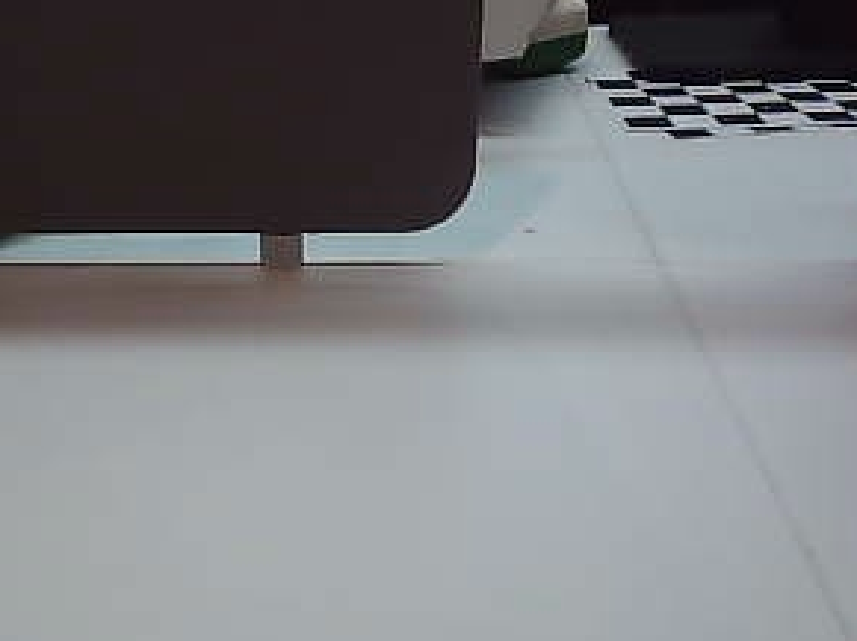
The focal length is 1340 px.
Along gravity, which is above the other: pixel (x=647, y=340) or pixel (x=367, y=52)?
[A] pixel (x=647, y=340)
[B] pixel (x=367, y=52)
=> B
